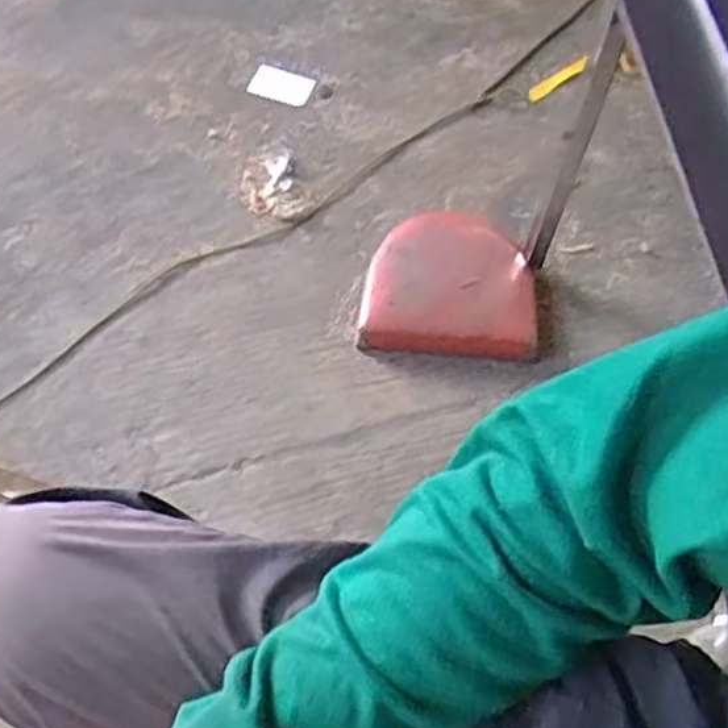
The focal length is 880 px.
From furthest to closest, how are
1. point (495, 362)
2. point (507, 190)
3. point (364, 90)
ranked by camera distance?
point (364, 90), point (507, 190), point (495, 362)

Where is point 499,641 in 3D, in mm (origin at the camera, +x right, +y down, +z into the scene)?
(57, 117, 363)

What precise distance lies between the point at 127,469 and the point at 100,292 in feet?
0.965

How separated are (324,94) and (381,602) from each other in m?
1.247

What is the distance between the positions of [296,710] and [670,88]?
60.3 cm

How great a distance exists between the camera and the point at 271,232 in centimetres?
131.8

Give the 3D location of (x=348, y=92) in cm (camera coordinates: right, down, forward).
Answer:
(-2.6, -45.8, 149.1)

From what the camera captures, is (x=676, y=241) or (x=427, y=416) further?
(x=676, y=241)

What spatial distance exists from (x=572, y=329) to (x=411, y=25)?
0.708 meters

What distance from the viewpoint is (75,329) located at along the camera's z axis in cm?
124.0

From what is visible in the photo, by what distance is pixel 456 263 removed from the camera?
1229 millimetres

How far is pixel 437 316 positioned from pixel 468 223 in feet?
0.624

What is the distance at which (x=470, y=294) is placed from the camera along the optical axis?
3.965 ft

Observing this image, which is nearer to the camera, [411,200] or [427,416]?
[427,416]

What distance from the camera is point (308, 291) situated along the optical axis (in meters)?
1.259

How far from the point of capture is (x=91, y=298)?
49.97 inches

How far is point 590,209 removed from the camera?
4.419 ft

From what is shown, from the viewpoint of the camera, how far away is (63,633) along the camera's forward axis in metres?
0.416

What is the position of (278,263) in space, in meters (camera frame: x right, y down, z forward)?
(-0.124, -0.145, 1.279)

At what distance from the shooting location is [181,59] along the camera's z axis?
4.967 ft

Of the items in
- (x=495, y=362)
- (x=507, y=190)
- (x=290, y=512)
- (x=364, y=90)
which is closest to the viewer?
(x=290, y=512)

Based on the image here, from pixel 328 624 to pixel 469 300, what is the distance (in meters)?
0.868

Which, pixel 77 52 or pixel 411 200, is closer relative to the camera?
pixel 411 200
